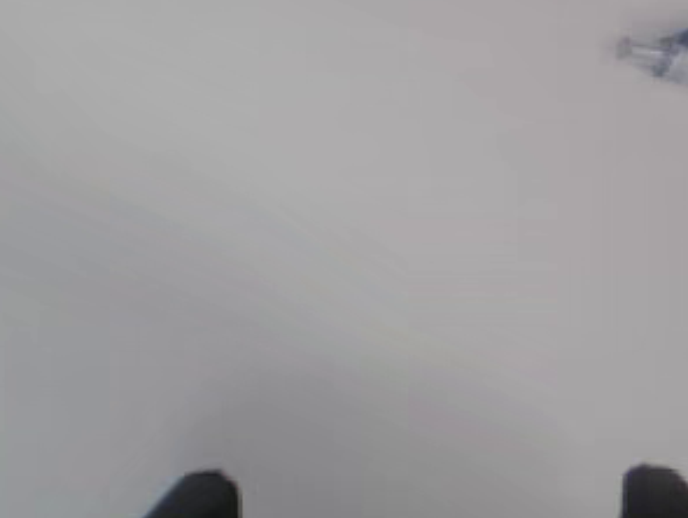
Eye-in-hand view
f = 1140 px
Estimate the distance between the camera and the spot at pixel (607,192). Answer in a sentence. It's about 12.1 in away.
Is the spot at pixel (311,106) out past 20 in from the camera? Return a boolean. False
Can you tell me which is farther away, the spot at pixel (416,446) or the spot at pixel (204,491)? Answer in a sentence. The spot at pixel (416,446) is further away.
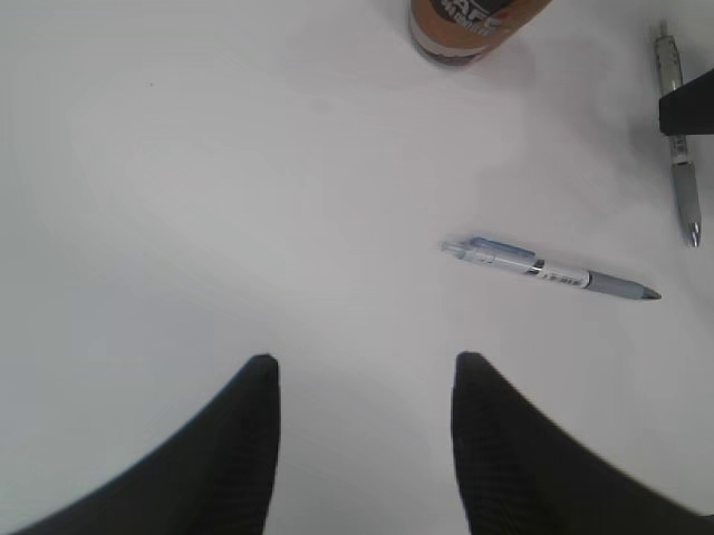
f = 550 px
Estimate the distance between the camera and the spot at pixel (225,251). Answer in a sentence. It's about 11.2 in away.
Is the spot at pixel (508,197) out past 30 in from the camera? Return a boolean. False
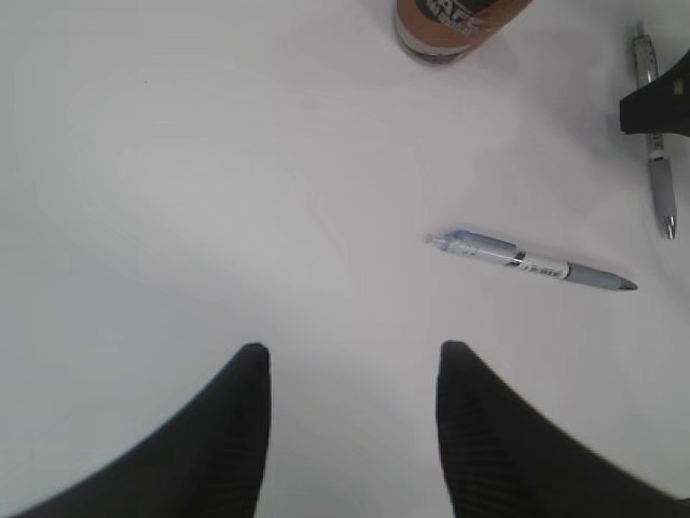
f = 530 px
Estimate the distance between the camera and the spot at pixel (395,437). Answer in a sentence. It's about 12.0 in away.
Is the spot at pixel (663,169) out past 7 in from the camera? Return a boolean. True
